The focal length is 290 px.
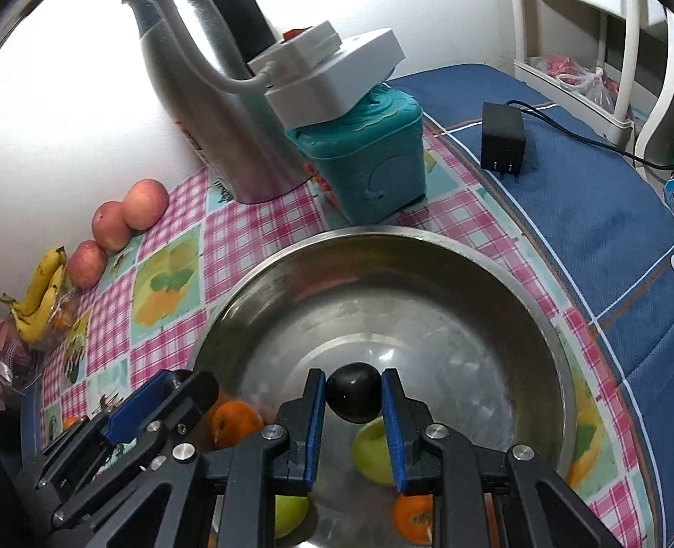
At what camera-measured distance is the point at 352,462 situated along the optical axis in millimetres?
144

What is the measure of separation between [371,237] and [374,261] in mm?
16

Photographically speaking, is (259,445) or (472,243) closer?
(259,445)

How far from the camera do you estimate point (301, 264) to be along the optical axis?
193 mm

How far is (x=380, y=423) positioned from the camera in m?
0.126

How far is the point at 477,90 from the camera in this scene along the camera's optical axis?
0.962ft

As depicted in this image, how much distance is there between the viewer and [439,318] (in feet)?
0.551

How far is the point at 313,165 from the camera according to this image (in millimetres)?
183

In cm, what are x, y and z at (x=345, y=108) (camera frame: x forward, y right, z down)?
(14.3, 0.4, -9.3)

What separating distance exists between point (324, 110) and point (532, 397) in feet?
0.627

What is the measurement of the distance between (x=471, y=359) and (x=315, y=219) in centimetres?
16.7

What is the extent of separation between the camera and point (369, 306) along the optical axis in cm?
18.9

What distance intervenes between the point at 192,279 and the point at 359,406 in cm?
22.3

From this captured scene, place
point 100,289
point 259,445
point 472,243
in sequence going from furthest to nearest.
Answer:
point 100,289 > point 472,243 > point 259,445

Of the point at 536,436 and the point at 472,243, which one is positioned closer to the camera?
the point at 536,436

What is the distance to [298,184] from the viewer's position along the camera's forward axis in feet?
0.915

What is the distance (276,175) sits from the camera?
265 mm

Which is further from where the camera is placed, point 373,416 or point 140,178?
point 140,178

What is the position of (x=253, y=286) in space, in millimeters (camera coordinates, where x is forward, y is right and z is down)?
(192, -57, 8)

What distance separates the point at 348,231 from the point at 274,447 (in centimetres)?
14.1

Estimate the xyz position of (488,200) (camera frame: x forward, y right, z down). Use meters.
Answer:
(0.205, 0.120, -0.062)

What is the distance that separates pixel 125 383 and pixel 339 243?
269mm

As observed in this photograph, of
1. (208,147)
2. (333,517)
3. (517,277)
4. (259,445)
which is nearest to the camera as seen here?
(259,445)
